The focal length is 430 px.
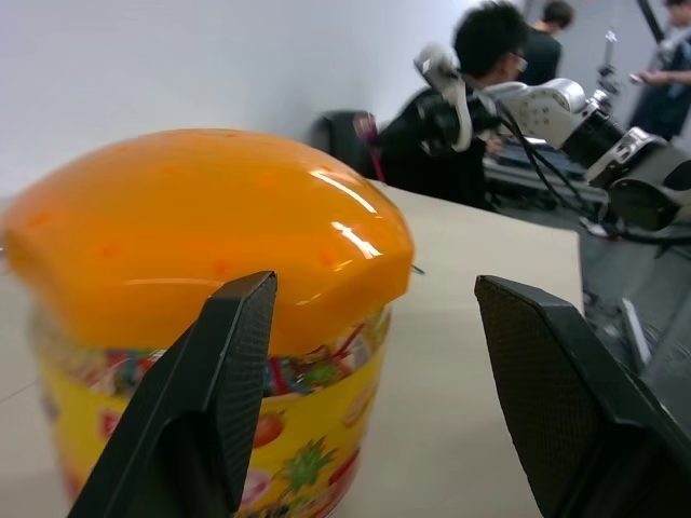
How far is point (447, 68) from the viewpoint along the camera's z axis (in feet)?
1.39

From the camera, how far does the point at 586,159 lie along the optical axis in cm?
40.9

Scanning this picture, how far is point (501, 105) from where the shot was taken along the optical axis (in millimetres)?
437

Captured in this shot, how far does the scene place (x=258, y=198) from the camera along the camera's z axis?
4.74 inches

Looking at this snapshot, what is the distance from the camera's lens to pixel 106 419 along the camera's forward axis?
116mm

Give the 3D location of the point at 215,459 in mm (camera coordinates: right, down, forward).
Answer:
(-19, 29, 62)

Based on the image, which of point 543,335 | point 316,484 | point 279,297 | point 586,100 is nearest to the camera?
point 543,335

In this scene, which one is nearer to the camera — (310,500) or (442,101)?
(310,500)

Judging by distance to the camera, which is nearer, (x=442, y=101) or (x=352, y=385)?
(x=352, y=385)

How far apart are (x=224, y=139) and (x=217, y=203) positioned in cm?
4.5

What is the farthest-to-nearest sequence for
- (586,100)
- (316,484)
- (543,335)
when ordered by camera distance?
(586,100), (316,484), (543,335)

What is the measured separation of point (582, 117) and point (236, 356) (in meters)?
0.44

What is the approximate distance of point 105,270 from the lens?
95 mm

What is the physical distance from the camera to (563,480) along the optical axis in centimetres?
6.5

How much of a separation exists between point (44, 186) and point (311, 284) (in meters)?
0.08

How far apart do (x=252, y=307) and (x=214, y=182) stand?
5.0 cm

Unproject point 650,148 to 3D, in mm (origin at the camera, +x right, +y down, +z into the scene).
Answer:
(272, -100, 376)

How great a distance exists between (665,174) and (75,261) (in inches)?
17.09

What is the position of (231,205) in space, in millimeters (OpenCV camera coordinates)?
(-31, -15, 115)

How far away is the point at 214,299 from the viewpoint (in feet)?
0.28

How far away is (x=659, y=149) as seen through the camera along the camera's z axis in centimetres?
37.3

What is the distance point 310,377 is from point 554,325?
0.07 m

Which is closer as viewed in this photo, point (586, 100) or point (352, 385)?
point (352, 385)
